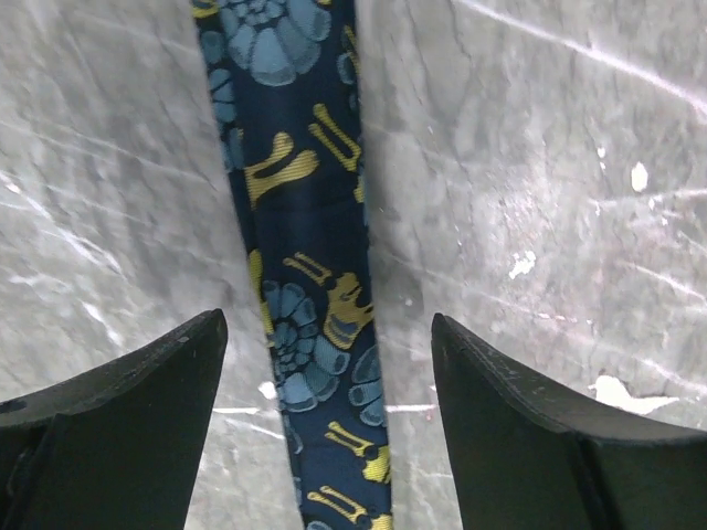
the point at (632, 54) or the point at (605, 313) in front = point at (632, 54)
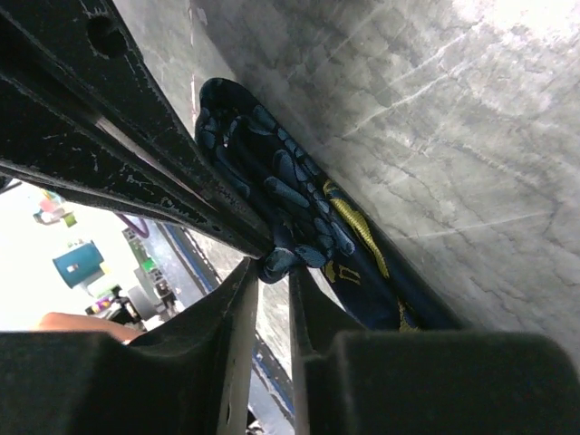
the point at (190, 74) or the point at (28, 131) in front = point at (28, 131)
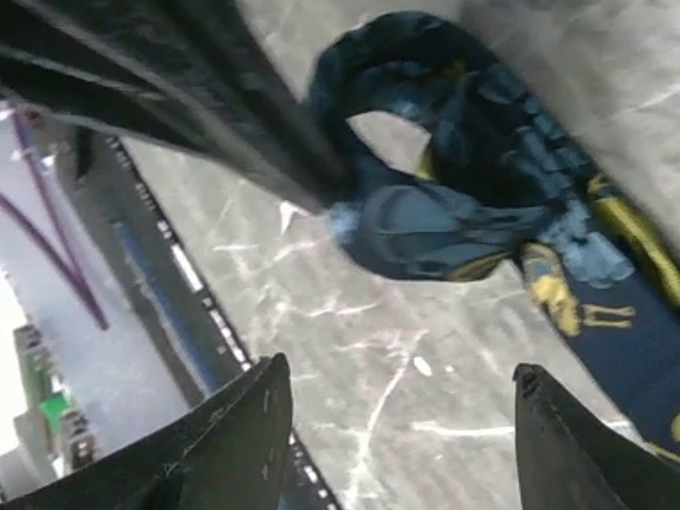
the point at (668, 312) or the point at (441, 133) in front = point at (668, 312)
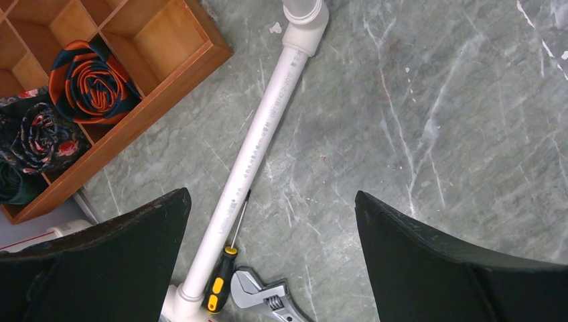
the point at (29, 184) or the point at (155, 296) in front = point at (155, 296)
